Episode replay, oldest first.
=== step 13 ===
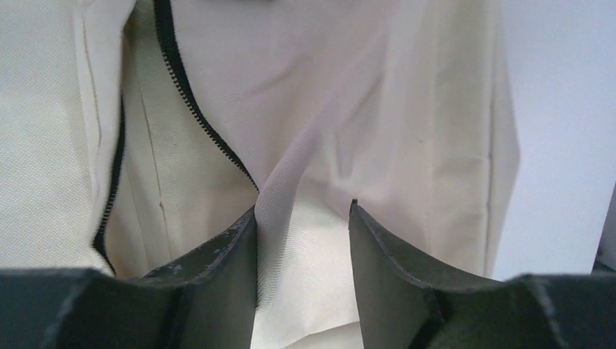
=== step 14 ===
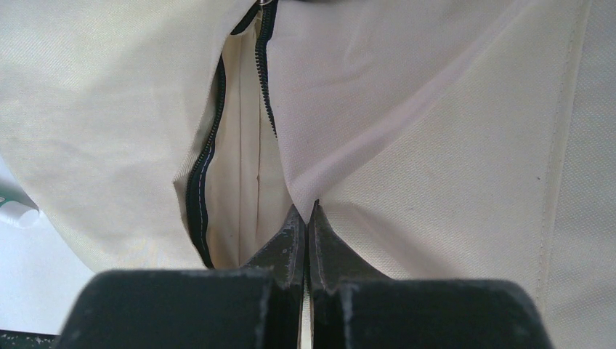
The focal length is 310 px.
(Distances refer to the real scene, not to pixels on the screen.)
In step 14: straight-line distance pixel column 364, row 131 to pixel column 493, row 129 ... 72 mm.
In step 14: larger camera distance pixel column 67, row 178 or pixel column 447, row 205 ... Pixel column 67, row 178.
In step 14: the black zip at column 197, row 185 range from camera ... 201 mm.
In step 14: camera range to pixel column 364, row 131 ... 174 mm.
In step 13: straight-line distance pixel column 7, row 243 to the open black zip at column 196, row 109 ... 106 mm.
